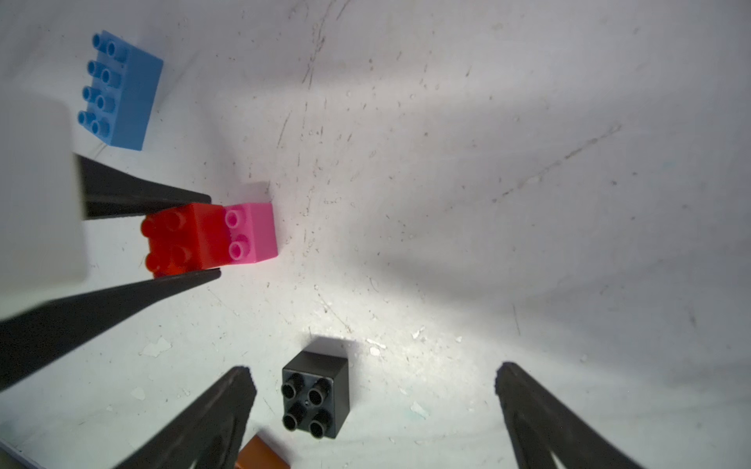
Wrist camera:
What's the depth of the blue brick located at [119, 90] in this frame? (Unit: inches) about 6.7 in
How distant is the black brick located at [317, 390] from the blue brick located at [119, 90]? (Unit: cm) about 21.4 cm
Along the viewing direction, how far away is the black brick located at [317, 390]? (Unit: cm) about 13.3 cm
